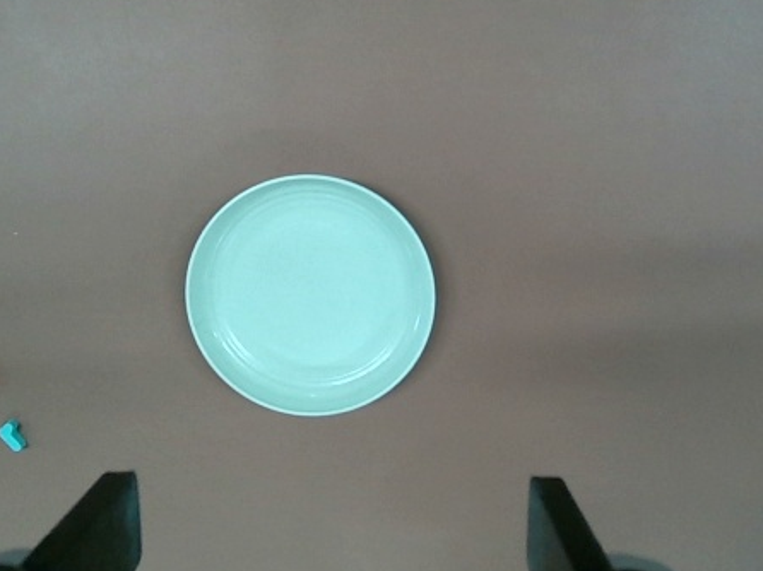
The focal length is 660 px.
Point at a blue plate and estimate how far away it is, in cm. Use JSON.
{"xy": [308, 277], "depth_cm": 54.3}
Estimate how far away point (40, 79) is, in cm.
52.3
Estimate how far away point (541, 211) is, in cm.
53.1
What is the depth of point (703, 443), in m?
0.565
